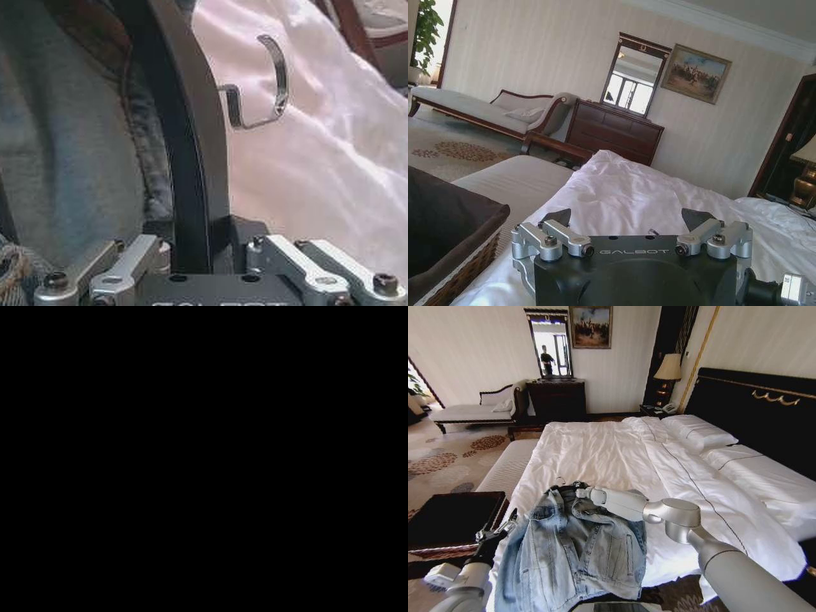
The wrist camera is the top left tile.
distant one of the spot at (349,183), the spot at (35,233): the spot at (349,183)
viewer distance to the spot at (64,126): 8.0 in
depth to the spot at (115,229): 8.1 in
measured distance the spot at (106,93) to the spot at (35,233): 3.1 in
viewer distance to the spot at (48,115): 7.8 in
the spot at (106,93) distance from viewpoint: 9.1 in
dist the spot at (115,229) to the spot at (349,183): 13.6 in
